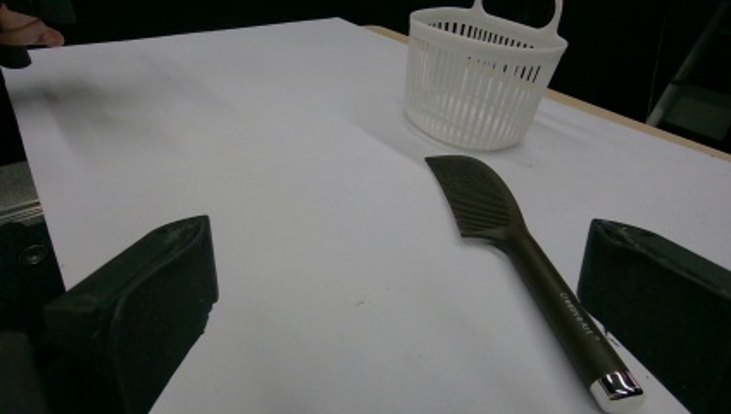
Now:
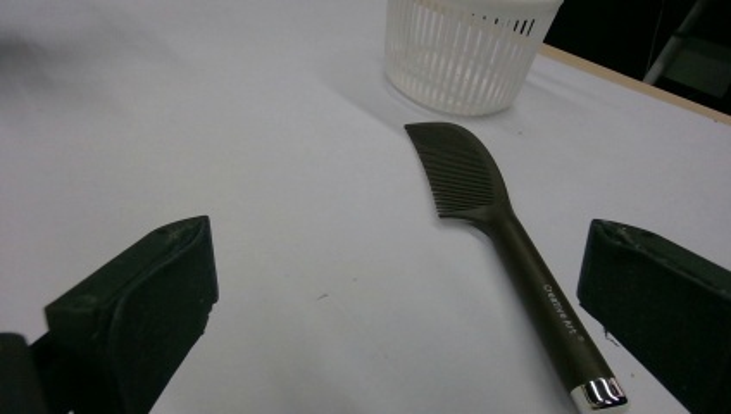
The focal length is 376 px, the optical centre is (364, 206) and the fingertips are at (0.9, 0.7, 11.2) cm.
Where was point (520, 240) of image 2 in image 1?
[536, 255]
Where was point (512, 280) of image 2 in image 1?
[531, 290]
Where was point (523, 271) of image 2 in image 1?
[540, 282]
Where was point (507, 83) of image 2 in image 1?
[517, 122]
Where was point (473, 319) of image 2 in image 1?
[496, 325]
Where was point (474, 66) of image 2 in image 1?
[487, 108]
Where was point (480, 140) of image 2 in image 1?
[494, 171]
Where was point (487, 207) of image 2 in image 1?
[504, 228]
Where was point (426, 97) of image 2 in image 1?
[444, 134]
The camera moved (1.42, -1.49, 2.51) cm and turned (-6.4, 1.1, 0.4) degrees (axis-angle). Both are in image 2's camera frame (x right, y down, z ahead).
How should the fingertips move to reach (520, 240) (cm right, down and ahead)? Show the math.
Same point in image 1: (536, 255)
Lens distortion: small
Without the rotation = (536, 255) rotated by (6.4, -1.1, -0.4) degrees = (526, 211)
Disparity in y = 211 - 240 = -29 px
Pixels from centre = 211 - 206 = 5 px
Depth = (focal length × move down - pixels from centre × move ahead) / disparity = (376 × (-1.49) - 5 × 2.51) / (-29) = (-560.24 - 12.55) / (-29) = -572.79 / (-29) = 19.8 cm
Right of the camera = (x - centre x) × depth / focal length = (520 - 364) × 19.8 / 376 = 8.2 cm
Down from the camera = (y - centre y) × depth / focal length = (240 - 206) × 19.8 / 376 = 1.8 cm
From the fingertips = (right, down, depth) - fingertips = (8.2, 1.8, 19.8) - (0.9, 0.7, 11.2) = (7.3, 1.1, 8.6) cm
Between the fingers? no
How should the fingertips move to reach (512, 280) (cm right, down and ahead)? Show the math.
Same point in image 1: (531, 290)
Lens distortion: small
Without the rotation = (531, 290) rotated by (6.4, -1.1, -0.4) degrees = (520, 245)
Disparity in y = 245 - 280 = -35 px
Pixels from centre = 245 - 206 = 39 px
Depth = (focal length × move down - pixels from centre × move ahead) / disparity = (376 × (-1.49) - 39 × 2.51) / (-35) = (-560.24 - 97.89) / (-35) = -658.13 / (-35) = 18.8 cm
Right of the camera = (x - centre x) × depth / focal length = (512 - 364) × 18.8 / 376 = 7.4 cm
Down from the camera = (y - centre y) × depth / focal length = (280 - 206) × 18.8 / 376 = 3.7 cm
From the fingertips = (right, down, depth) - fingertips = (7.4, 3.7, 18.8) - (0.9, 0.7, 11.2) = (6.5, 3.0, 7.6) cm
Between the fingers? no
